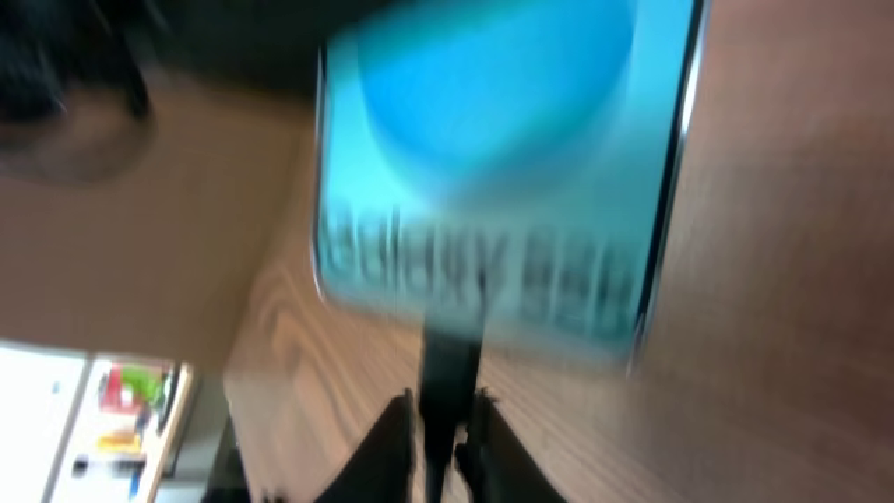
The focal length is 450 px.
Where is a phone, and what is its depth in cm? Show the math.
Position in the image: (504, 105)
Endpoints: (317, 130), (674, 185)
Size in the image = √((674 - 317)² + (185 - 130)²) = 361 px
Physical size ≈ 6.8 cm
Depth = focal length × physical size / size in the image = 450 × 6.8 / 361 = 8.5 cm
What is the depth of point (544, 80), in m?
0.08
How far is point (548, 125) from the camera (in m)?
0.08
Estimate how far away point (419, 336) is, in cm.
30.5
